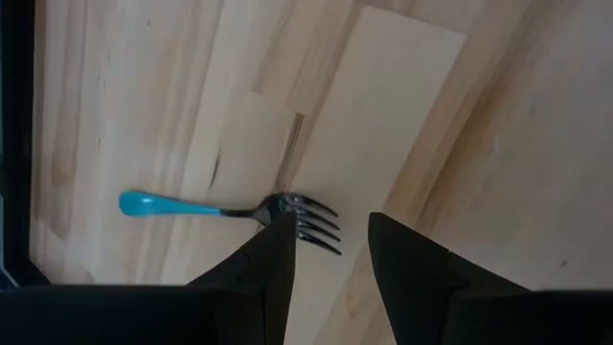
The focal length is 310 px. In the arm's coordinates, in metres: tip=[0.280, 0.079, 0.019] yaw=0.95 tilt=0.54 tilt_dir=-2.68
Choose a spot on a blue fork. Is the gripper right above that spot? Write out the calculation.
Blue fork: at (141, 204)
Spot straight below the gripper: (364, 211)
Error right in the image ≈ -0.150 m
Error up in the image ≈ -0.010 m (as if seen from straight overhead; perspective puts the point's pixel above the landing spot)
Image right, in the arm's axes = (cos(yaw), sin(yaw)) = (cos(0.95), sin(0.95)) = (0.582, 0.813)
Image up, in the arm's axes = (-sin(yaw), cos(yaw)) = (-0.813, 0.582)
Move = error right × image right + error up × image up = -0.150 × (0.582, 0.813) + (-0.010) × (-0.813, 0.582) = (-0.079, -0.128) m
Target = tip + move = (0.280, 0.079) + (-0.079, -0.128) = (0.201, -0.049) m
Length of the move = √((-0.079)² + (-0.128)²) = 0.150 m
Lined up (within 0.02 m)? 0.150 ≥ 0.02, so no
